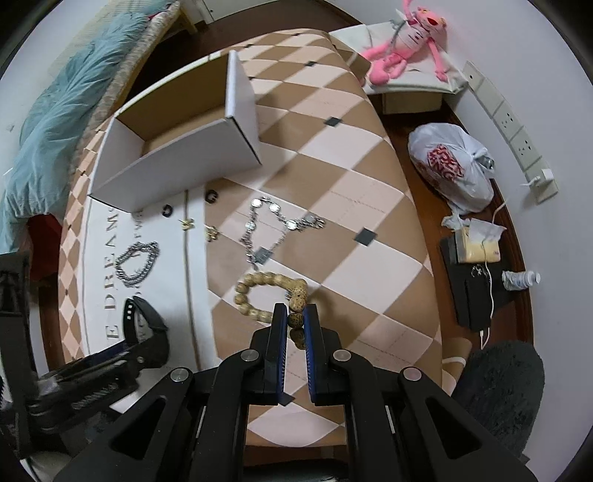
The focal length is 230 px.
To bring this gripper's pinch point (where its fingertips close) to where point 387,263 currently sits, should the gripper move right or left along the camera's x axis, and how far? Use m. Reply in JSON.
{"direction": "right", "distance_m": 0.069}

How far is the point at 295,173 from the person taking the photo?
19.4cm

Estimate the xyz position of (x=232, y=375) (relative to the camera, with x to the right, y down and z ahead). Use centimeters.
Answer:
(-2.0, 3.9, 6.3)

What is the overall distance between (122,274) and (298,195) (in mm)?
223

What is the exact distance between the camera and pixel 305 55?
229mm

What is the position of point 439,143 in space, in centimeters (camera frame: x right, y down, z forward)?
(38.3, -28.8, 46.6)

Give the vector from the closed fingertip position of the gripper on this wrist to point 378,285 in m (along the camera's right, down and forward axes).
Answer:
(0.062, -0.012, 0.035)

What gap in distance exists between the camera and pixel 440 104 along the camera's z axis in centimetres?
52.7

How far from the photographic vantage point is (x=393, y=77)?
0.470m

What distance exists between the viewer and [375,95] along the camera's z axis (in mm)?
537

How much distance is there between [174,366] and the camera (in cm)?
18.2

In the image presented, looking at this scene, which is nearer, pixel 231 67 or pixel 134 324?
pixel 231 67

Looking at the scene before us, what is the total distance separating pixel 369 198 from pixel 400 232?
3.8 centimetres

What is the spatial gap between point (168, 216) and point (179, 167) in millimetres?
61

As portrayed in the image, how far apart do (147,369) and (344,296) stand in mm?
220

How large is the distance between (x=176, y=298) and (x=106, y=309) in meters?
0.133

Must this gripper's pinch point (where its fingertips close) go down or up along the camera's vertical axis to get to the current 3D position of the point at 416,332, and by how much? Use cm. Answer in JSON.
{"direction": "down", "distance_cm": 2.5}

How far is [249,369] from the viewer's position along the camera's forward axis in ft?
0.228

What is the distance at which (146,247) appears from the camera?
21.3 cm

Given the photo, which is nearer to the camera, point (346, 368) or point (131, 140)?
point (346, 368)

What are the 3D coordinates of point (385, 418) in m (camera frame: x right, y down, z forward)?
(0.023, 0.042, 0.043)

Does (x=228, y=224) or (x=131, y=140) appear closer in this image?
(x=228, y=224)

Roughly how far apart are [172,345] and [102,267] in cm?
16.3

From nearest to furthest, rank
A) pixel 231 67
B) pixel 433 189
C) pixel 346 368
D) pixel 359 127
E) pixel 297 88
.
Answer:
pixel 346 368 < pixel 231 67 < pixel 359 127 < pixel 297 88 < pixel 433 189

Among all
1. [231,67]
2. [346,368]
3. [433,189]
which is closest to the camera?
[346,368]

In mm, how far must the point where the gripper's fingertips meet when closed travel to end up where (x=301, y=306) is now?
6

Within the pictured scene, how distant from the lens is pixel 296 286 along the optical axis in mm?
138
